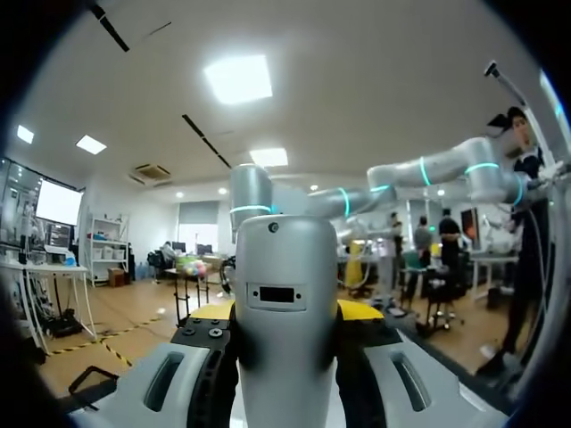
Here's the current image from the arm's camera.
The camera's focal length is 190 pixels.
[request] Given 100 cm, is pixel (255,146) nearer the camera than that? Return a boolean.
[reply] false
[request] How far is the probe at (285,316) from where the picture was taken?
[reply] about 7 cm
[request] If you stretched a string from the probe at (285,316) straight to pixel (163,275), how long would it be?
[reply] about 559 cm
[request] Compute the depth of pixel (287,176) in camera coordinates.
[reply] about 404 cm
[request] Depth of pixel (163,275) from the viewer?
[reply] about 419 cm
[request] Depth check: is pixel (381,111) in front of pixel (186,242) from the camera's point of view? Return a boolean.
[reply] true
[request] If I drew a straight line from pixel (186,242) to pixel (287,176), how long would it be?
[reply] about 357 cm
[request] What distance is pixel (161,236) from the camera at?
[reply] about 463 cm
